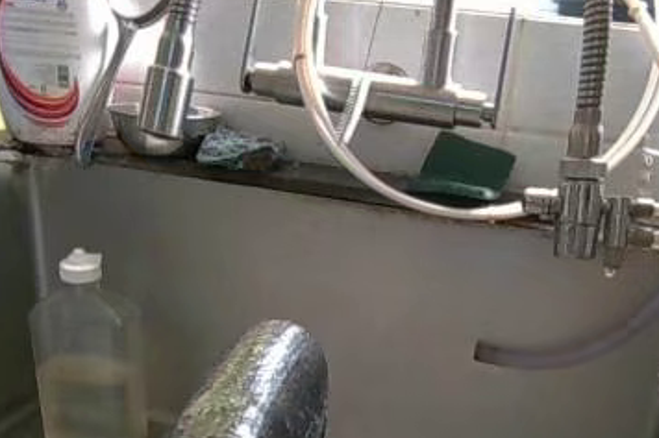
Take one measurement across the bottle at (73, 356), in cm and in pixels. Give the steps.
True size ≈ 8.2 cm
Opposite edges: (35, 360), (143, 350)
Size in the image = √((143 - 35)² + (360 - 350)²) = 108 px
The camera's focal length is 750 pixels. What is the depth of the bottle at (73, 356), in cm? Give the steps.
Distance from the camera = focal length · true size / size in the image = 750 · 8.2 / 108 = 56.9 cm
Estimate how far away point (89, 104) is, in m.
0.580
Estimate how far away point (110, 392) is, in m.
0.578
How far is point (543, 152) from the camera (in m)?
0.559
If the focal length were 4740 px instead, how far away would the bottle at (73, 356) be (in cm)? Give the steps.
Distance from the camera = focal length · true size / size in the image = 4740 · 8.2 / 108 = 359.9 cm
